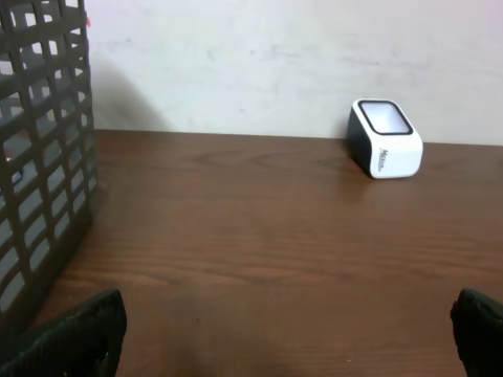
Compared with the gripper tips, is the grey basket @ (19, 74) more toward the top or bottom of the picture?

top

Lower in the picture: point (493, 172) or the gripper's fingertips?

the gripper's fingertips

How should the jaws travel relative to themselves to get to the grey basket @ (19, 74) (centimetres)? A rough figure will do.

left by 17, up by 4, forward by 15

